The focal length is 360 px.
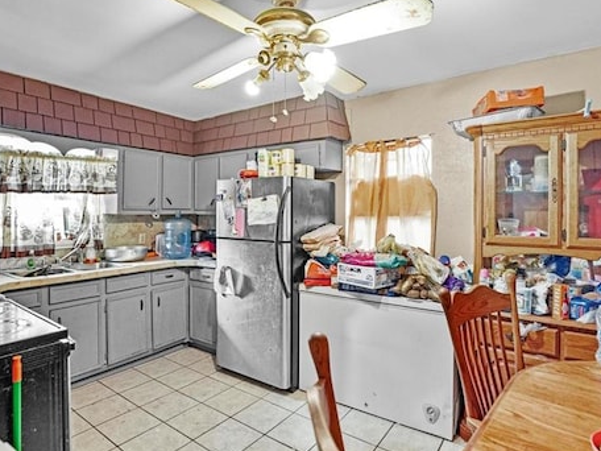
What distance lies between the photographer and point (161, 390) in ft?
9.95

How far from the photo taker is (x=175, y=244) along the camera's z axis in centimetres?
425

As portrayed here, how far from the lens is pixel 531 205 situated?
2382 millimetres

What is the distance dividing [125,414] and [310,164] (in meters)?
2.51

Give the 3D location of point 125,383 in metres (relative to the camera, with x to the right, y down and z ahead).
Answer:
(-1.51, 1.36, 3.18)

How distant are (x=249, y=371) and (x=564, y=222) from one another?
2.58 meters

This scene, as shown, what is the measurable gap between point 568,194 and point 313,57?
176 cm

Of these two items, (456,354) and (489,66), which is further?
(489,66)

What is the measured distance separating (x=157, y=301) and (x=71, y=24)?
2.48m

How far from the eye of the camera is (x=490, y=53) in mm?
2494

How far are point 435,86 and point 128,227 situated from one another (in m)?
3.47

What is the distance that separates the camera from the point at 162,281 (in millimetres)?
3745

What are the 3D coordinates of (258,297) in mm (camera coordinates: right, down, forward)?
(-347, 601, 3067)

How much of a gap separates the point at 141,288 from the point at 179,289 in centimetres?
44

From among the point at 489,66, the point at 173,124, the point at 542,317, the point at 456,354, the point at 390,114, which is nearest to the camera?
the point at 456,354

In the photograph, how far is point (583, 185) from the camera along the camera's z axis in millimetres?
2201

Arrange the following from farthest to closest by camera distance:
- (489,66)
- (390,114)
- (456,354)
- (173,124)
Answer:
(173,124), (390,114), (489,66), (456,354)

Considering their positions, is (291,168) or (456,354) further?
(291,168)

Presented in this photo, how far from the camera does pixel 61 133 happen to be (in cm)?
337

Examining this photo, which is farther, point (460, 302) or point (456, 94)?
point (456, 94)

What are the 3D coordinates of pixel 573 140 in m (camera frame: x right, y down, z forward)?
(1.66, -0.52, 2.19)

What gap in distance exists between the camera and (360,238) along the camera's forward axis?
3.42 meters

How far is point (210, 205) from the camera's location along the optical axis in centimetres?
432
